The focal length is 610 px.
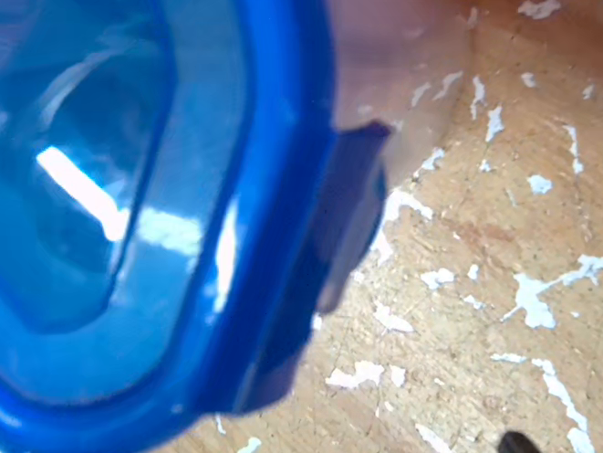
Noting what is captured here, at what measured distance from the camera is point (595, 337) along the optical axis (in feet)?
0.635

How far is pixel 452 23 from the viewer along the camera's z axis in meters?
0.189

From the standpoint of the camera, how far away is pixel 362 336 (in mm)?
226

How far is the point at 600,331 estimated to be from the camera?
19.3 cm

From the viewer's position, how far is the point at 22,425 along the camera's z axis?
95 mm

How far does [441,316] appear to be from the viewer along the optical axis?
21.2 centimetres

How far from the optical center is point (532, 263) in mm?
196

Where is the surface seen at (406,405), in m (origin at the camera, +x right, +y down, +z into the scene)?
(0.036, 0.055, 0.225)

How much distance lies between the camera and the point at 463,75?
0.191 meters

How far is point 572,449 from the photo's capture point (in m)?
0.204
